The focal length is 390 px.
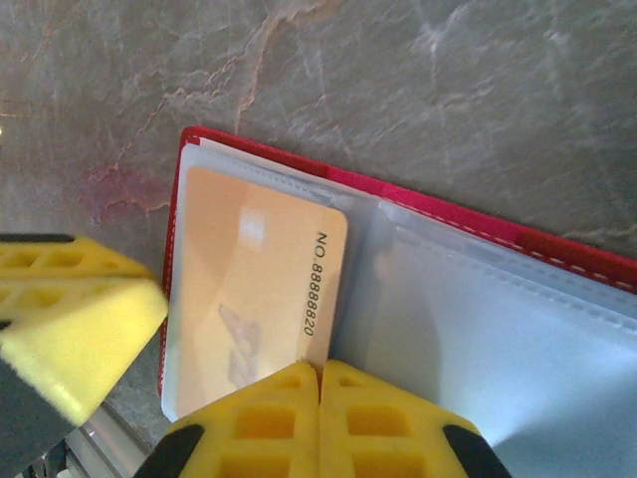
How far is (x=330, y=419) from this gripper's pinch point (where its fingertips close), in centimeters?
2.8

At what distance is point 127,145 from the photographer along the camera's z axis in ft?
0.513

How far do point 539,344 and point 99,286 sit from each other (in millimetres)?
110

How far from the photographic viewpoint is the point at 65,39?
18.5 cm

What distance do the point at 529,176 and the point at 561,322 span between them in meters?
0.025

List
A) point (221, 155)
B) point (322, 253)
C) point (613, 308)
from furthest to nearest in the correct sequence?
point (221, 155) > point (322, 253) > point (613, 308)

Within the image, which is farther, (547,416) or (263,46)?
(263,46)

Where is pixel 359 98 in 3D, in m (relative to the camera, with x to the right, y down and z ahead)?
(0.008, -0.030, 0.086)

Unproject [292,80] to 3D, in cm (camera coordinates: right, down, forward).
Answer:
(-0.8, -3.9, 9.8)

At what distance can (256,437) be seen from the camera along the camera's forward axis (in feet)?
0.239

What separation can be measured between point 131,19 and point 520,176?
14.9cm

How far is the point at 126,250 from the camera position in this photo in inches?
6.60

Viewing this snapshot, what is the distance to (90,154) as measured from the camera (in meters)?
0.181

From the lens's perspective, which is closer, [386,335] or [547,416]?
[547,416]

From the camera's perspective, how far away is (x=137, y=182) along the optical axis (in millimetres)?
154

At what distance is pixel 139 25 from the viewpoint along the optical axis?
14.1 cm

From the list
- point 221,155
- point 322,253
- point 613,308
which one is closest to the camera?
point 613,308

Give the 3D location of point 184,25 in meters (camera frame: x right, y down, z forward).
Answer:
(-0.044, -0.067, 0.124)

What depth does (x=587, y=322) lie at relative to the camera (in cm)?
6.1

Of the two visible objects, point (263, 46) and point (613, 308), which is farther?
point (263, 46)

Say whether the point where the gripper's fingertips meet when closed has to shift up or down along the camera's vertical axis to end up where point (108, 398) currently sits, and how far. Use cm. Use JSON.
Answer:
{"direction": "down", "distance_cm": 4.9}

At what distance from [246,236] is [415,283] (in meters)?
0.043

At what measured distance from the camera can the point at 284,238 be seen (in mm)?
90

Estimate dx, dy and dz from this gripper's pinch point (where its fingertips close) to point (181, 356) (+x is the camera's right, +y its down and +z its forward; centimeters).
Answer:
(-4.5, 0.3, 3.1)

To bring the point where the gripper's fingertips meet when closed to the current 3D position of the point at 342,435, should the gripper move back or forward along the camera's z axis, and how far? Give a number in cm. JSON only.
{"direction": "back", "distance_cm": 3.2}

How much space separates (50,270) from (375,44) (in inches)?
4.34

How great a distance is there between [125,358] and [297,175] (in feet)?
0.240
